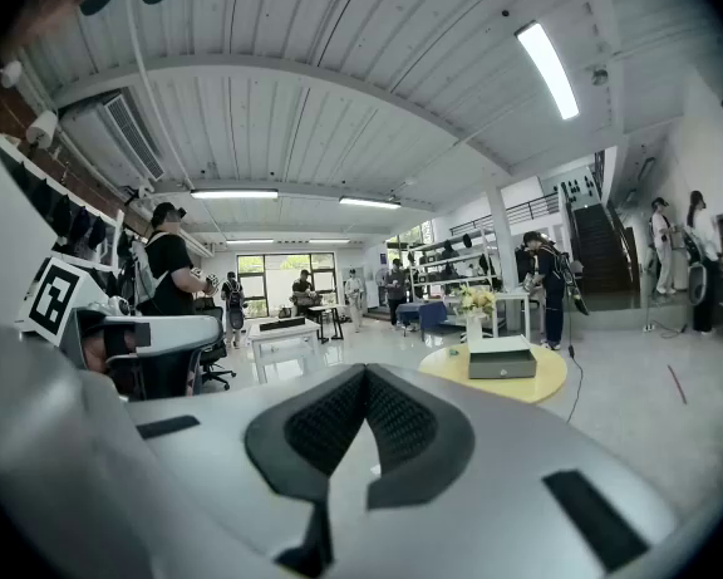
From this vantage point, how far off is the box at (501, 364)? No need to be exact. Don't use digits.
Fifty-three centimetres.
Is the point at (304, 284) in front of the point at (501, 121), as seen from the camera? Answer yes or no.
No.
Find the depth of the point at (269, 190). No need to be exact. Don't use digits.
Two hundred twenty-three centimetres.
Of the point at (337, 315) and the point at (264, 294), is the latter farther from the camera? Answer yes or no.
Yes.
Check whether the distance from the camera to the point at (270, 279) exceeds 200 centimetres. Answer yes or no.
Yes.
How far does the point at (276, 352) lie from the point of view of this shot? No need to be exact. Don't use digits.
One hundred sixty-two centimetres.
